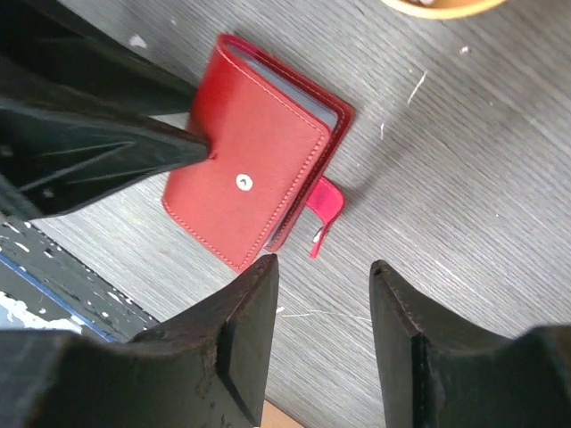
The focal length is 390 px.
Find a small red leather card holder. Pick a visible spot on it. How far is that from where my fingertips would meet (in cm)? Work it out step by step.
Where the fingertips would meet: pixel (322, 265), depth ~ 14.9 cm
Small red leather card holder: pixel (272, 120), depth ~ 18.1 cm
Forward = object depth - fingertip depth = 18.1 - 14.9 = 3.2 cm
Right of the fingertips ~ -2.4 cm
Down from the fingertips ~ -6.4 cm
Straight-line distance = sqrt(forward**2 + right**2 + down**2) = sqrt(3.2**2 + (-2.4)**2 + (-6.4)**2) = 7.5 cm
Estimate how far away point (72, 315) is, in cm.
34.1
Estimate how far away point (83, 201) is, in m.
0.181
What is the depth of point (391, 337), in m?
0.096
